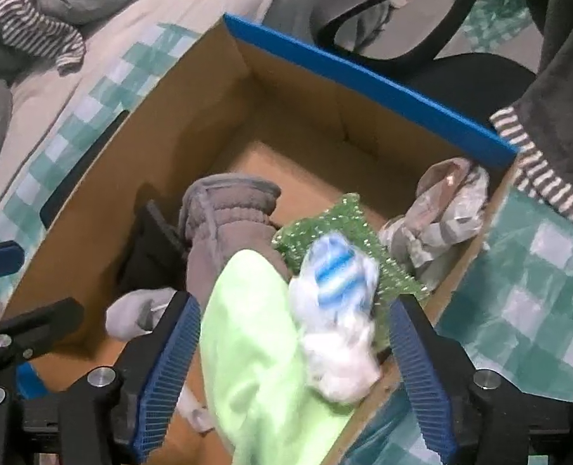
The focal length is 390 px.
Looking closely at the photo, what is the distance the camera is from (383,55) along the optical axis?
1.150 m

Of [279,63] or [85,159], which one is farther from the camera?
[85,159]

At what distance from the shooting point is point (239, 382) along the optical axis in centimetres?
21.5

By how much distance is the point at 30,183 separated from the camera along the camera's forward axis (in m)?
0.392

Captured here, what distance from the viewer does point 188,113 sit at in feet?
0.948

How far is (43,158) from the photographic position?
398 mm

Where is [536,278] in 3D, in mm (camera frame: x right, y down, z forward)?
(192, 39, 256)

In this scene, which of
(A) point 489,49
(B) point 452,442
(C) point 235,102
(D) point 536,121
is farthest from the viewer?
(A) point 489,49

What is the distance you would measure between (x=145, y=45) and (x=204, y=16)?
0.418 meters

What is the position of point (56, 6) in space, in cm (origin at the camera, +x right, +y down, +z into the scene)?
(-59.5, -56.2, 74.6)

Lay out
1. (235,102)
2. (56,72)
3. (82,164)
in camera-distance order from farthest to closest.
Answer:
(56,72) > (82,164) > (235,102)

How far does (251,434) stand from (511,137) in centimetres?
53.0

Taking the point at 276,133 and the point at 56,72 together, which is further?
the point at 56,72

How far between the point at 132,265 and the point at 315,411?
0.183 meters

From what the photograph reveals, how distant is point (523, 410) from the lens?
6.7cm

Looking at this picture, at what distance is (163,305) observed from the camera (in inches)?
11.04

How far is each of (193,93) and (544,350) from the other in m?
0.334

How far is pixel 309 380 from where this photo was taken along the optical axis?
0.206 meters

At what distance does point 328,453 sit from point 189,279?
0.148m

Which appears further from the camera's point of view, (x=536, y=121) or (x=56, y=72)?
(x=56, y=72)

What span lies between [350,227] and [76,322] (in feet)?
0.580

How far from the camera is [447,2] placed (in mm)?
1159

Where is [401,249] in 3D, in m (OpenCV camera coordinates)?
(0.071, 0.011, 0.235)
